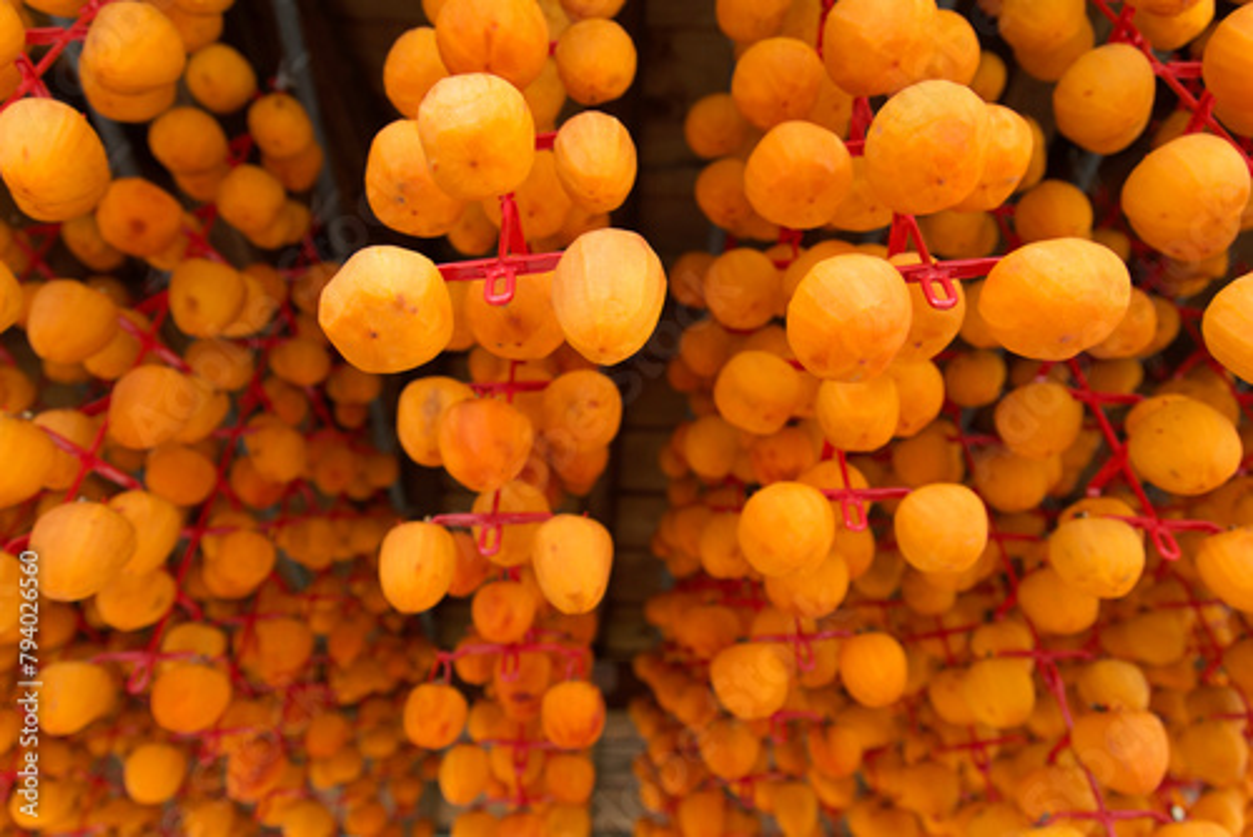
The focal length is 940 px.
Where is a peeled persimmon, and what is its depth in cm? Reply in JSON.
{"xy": [1056, 299], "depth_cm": 44.0}
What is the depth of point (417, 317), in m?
0.44
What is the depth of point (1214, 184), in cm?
51.3
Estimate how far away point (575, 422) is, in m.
0.61
